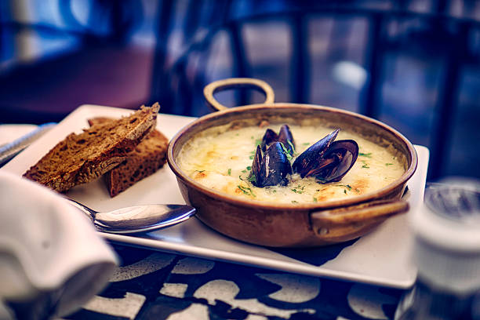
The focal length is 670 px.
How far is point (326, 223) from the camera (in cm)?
35.8
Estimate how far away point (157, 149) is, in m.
0.479
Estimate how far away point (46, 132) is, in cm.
52.1
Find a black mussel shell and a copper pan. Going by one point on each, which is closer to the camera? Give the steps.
Black mussel shell: pixel (336, 161), depth: about 42.7 cm
Copper pan: pixel (292, 215), depth: about 36.6 cm
Comparison: 36.6 < 42.7
Closer: copper pan
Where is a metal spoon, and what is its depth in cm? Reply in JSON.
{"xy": [137, 218], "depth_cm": 40.5}
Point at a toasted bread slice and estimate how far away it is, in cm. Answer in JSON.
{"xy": [92, 150], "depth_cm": 45.1}
